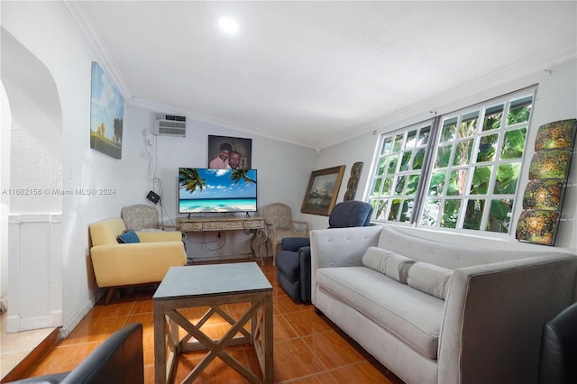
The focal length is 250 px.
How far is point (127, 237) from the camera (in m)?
2.841
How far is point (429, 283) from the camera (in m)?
1.740
